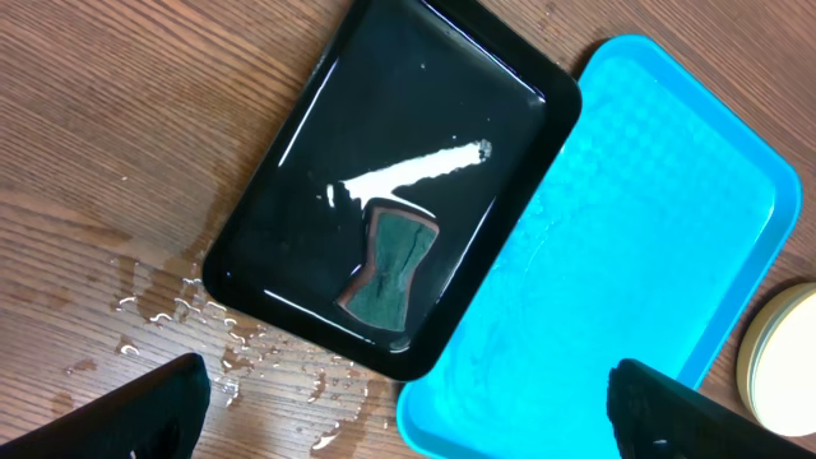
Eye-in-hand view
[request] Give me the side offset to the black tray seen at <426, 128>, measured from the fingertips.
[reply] right 0.5 inches
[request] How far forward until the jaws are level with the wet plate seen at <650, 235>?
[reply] 11.4 inches
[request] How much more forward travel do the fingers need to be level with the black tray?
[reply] 10.2 inches
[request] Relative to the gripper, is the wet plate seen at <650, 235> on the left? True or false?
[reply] false
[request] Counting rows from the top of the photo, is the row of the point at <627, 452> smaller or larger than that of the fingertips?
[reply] larger
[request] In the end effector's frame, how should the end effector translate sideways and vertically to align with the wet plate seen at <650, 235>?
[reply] right 9.3 inches, down 4.3 inches
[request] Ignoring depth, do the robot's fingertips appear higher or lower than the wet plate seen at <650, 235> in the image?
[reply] lower
